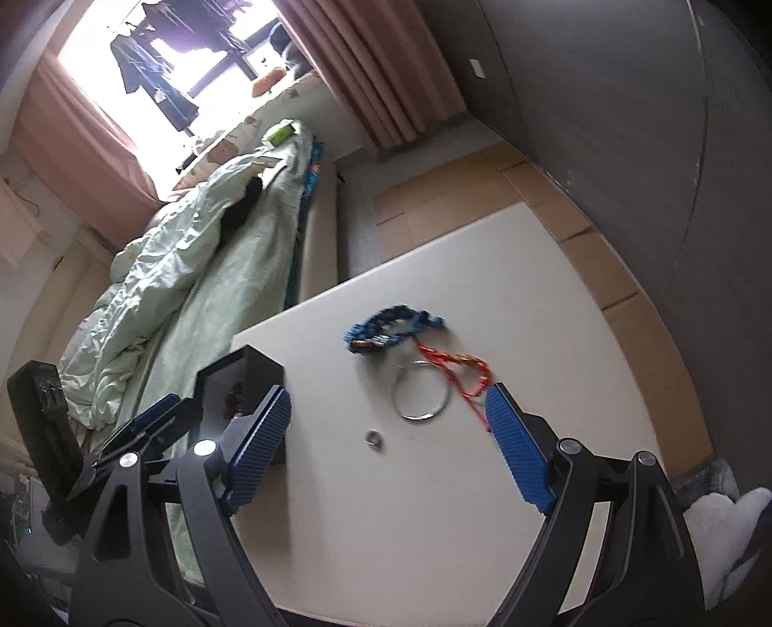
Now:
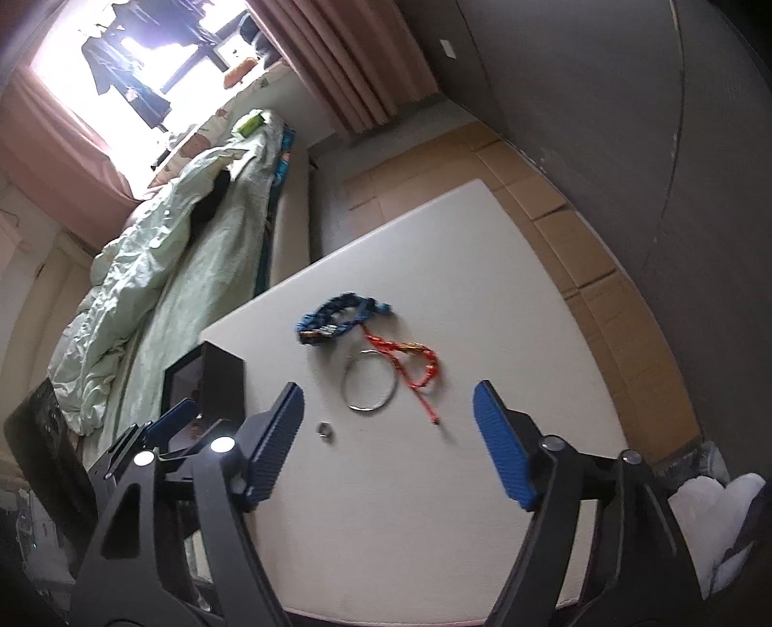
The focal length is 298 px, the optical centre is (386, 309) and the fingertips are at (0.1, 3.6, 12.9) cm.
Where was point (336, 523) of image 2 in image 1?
[380, 529]
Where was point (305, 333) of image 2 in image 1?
[357, 343]
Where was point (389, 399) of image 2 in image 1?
[441, 408]
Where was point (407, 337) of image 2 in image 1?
[460, 350]
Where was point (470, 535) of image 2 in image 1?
[515, 539]
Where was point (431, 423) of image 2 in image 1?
[484, 432]
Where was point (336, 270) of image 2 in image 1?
[384, 283]
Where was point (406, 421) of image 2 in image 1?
[458, 430]
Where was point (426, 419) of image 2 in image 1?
[479, 428]
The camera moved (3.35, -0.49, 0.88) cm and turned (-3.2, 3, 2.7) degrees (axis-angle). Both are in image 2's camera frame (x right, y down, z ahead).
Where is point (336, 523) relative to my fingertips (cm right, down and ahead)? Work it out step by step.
Same point in image 1: (380, 529)
Lens distortion: too large to triangulate
Estimated depth ≈ 18.6 cm
Right of the camera ≈ -4.0 cm
Down from the camera ≈ 16.7 cm
Offset = (right, down, depth) - fingertips = (-4.0, 16.7, 18.6) - (0.1, 3.6, 12.9) = (-4.1, 13.1, 5.7) cm
Between the fingers? no
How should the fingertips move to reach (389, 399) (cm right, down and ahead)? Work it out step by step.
Same point in image 1: (441, 408)
Lens distortion: too large to triangulate
Estimated depth ≈ 22.1 cm
Right of the camera ≈ 0.2 cm
Down from the camera ≈ 6.9 cm
Offset = (right, down, depth) - fingertips = (0.2, 6.9, 22.1) - (0.1, 3.6, 12.9) = (0.1, 3.3, 9.2) cm
Between the fingers? no
